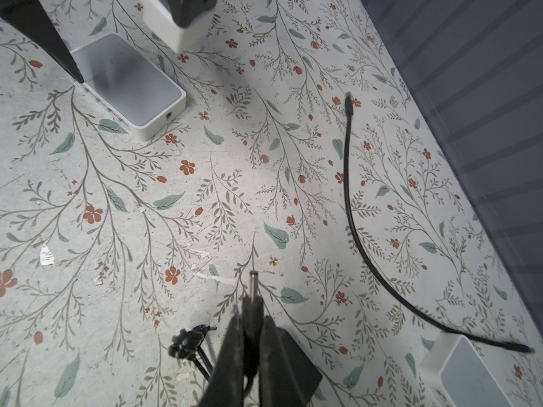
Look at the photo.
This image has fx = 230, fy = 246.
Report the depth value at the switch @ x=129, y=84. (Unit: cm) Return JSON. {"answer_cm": 22.1}
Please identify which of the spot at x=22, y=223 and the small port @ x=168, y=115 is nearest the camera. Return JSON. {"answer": "spot at x=22, y=223"}
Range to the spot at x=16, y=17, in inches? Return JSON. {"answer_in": 4.5}
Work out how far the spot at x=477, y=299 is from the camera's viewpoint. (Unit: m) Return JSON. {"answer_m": 0.346}
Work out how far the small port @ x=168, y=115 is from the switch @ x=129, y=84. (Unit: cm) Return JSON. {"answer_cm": 4.6}
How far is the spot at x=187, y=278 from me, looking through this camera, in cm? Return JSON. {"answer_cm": 21.0}
